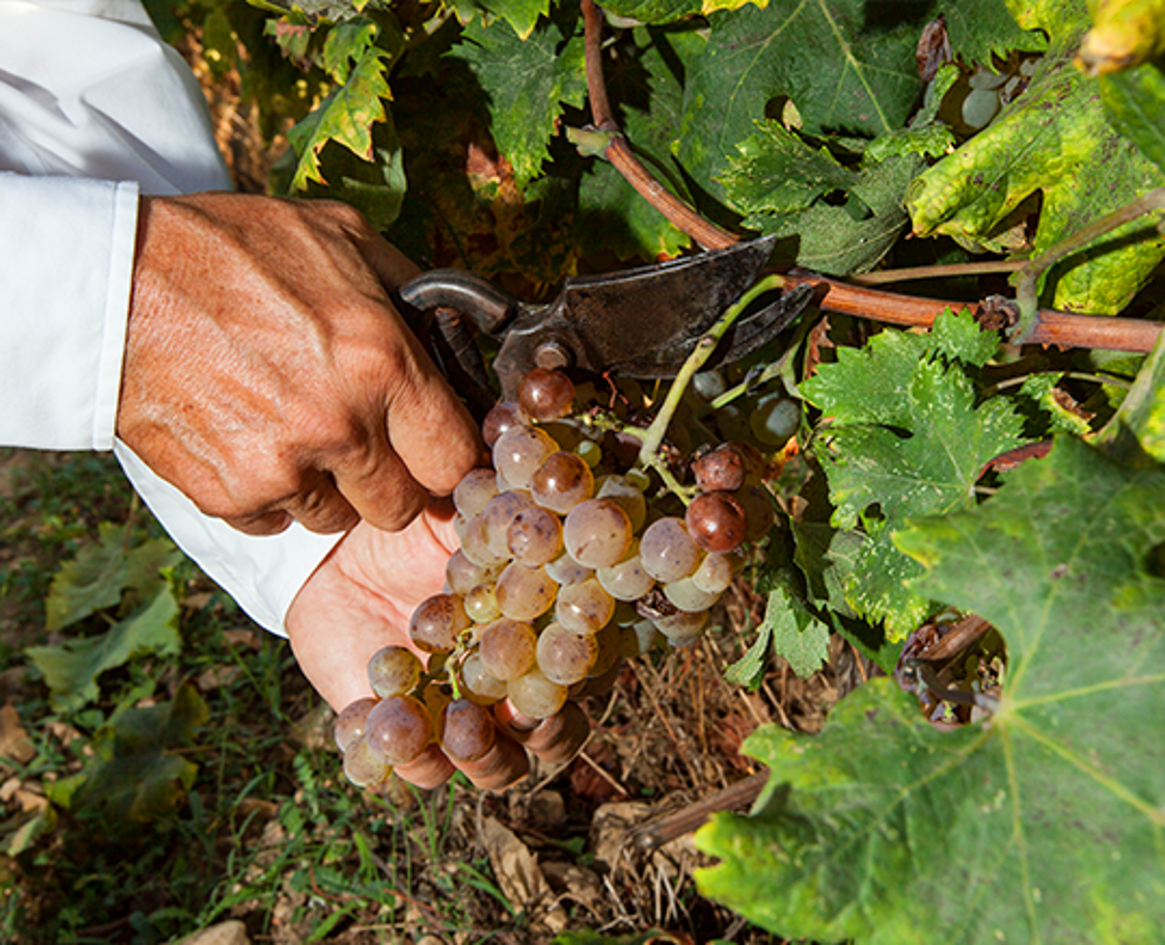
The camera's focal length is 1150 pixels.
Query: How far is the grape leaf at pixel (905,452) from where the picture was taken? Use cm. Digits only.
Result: 32.3
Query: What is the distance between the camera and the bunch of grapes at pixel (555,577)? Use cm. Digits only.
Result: 33.7
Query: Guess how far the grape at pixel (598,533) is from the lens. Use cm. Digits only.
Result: 31.9
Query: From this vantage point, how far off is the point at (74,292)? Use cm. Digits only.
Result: 34.8
